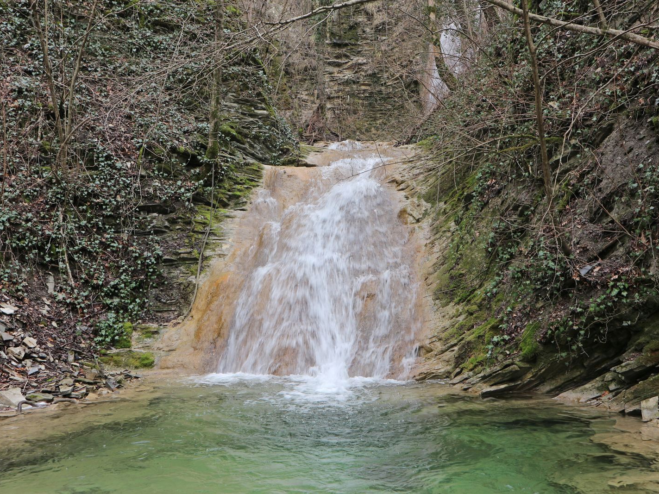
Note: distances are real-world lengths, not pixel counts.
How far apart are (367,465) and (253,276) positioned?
599cm

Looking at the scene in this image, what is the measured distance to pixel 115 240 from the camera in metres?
9.29

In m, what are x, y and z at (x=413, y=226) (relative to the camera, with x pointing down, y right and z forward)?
(-0.45, 1.85, 10.32)

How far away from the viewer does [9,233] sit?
8.02m

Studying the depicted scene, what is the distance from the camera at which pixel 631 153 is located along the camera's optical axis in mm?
5729

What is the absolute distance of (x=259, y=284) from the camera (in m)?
9.14

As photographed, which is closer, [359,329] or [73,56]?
[359,329]

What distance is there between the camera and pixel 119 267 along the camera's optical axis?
911 cm

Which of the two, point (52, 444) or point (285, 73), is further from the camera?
point (285, 73)

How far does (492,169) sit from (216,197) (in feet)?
20.7

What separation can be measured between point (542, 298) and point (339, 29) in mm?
20463

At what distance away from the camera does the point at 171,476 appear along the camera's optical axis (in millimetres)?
3602

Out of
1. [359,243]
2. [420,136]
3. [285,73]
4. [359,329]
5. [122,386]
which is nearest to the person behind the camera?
[122,386]

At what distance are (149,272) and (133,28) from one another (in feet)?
23.4

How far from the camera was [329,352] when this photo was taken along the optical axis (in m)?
7.80

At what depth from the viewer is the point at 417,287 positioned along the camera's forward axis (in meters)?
8.65

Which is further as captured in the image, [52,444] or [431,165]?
[431,165]

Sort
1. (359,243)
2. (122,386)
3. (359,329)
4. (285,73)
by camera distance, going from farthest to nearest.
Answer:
1. (285,73)
2. (359,243)
3. (359,329)
4. (122,386)

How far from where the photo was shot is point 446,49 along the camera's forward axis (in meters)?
16.1

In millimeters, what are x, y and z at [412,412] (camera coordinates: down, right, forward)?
(1873, 943, 5285)

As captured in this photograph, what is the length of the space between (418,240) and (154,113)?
703 cm

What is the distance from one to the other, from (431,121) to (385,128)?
1257 cm

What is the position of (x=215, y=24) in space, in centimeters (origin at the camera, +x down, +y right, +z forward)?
(-426, -218, 886)
